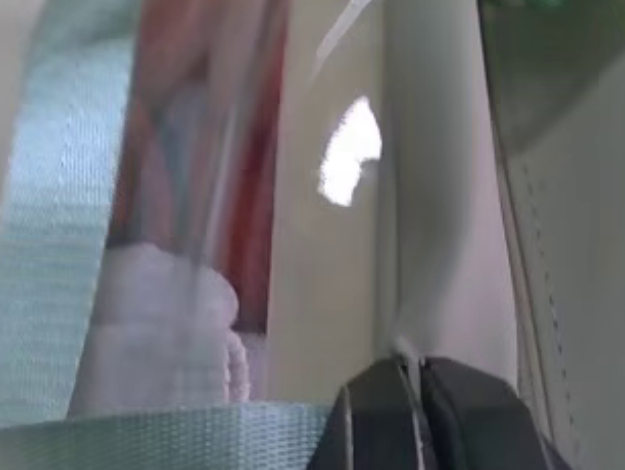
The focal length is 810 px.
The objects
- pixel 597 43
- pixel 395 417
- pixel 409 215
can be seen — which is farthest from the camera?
pixel 597 43

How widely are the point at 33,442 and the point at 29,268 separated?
0.052 metres

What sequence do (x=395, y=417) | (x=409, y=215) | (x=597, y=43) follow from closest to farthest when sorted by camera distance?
(x=395, y=417)
(x=409, y=215)
(x=597, y=43)

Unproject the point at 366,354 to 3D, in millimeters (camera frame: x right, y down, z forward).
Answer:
(7, 15, 99)

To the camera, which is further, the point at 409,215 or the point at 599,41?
the point at 599,41

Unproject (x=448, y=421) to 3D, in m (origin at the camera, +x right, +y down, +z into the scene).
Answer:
(0.013, 0.018, 0.076)

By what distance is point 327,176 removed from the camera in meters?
0.117

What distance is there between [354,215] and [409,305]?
0.016 metres

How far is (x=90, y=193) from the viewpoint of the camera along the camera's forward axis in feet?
0.500

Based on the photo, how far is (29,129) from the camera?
0.554 feet

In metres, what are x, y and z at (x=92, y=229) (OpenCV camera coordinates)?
(-0.040, -0.001, 0.148)

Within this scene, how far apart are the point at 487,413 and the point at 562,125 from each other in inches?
3.37

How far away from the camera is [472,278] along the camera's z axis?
111 millimetres

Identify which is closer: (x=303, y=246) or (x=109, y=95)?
(x=303, y=246)

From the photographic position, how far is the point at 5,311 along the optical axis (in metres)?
0.144

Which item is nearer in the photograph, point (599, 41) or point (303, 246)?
point (303, 246)

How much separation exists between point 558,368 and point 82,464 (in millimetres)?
77

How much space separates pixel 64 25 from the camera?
18.1cm

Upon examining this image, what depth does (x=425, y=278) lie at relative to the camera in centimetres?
10.4

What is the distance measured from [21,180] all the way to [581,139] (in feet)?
0.347

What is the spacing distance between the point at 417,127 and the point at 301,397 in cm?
4.1

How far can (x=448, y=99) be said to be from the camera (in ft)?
0.392

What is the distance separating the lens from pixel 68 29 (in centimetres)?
17.8
